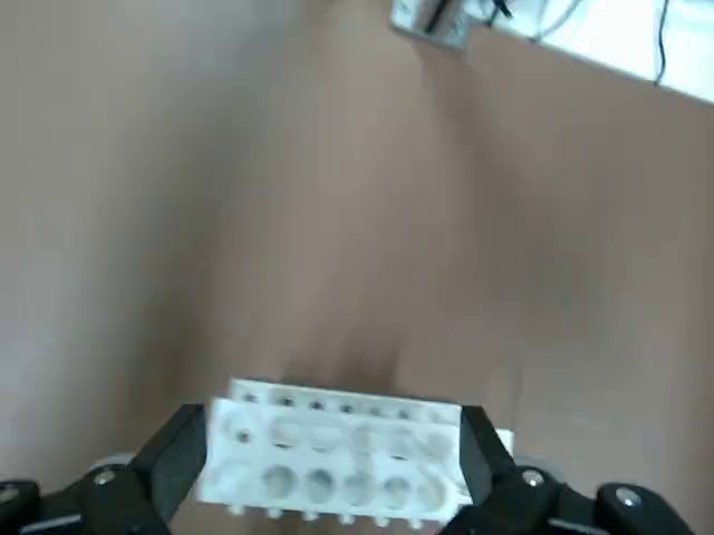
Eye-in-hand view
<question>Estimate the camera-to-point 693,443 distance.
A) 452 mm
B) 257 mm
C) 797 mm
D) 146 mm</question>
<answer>A</answer>
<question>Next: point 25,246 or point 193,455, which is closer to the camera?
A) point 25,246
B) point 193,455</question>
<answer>B</answer>
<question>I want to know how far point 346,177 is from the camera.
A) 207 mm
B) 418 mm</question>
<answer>B</answer>
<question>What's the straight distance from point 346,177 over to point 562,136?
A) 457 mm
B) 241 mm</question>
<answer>B</answer>
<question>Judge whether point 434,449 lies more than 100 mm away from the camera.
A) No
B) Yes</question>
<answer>B</answer>
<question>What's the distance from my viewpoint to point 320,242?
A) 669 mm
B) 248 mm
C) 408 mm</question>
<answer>C</answer>
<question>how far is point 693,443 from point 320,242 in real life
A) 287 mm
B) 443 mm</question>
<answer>B</answer>
